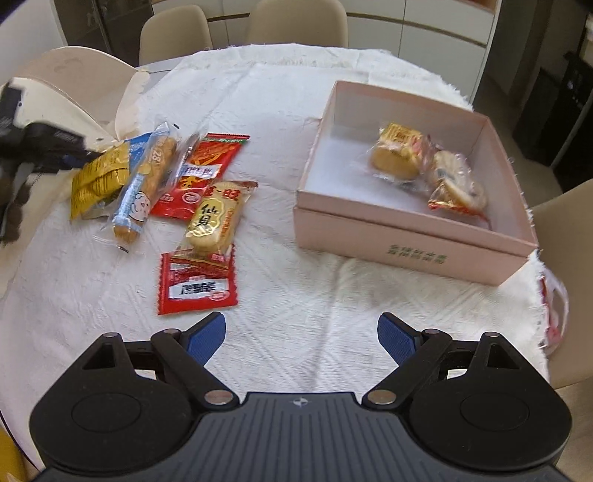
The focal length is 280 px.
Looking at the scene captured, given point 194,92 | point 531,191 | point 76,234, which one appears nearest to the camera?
point 76,234

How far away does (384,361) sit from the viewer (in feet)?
0.617

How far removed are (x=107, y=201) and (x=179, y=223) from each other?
0.114 m

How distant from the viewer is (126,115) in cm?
36.9

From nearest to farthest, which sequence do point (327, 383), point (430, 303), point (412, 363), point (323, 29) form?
point (412, 363), point (327, 383), point (430, 303), point (323, 29)

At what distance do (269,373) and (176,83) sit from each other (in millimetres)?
546

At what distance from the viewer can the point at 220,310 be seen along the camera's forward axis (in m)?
0.213

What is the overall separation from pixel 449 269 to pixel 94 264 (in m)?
0.352

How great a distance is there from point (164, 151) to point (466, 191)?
33.5 centimetres

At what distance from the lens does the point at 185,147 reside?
299 mm

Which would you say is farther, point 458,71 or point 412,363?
point 458,71

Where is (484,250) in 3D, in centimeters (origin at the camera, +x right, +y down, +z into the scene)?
(14.0, -0.1, 17.7)

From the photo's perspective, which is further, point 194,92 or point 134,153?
point 194,92

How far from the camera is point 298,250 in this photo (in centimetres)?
24.0

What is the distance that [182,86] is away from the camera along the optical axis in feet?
1.396

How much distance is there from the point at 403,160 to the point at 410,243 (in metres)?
0.112

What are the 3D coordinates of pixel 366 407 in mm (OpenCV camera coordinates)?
(15, 35, 53)

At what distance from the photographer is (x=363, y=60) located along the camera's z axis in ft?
1.517

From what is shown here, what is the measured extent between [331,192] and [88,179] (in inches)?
11.49

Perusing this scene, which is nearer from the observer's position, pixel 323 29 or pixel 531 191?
pixel 323 29

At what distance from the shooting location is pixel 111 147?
33.0cm

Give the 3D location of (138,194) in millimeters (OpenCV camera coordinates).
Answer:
(-164, -58, 239)

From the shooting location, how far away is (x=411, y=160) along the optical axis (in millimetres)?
258
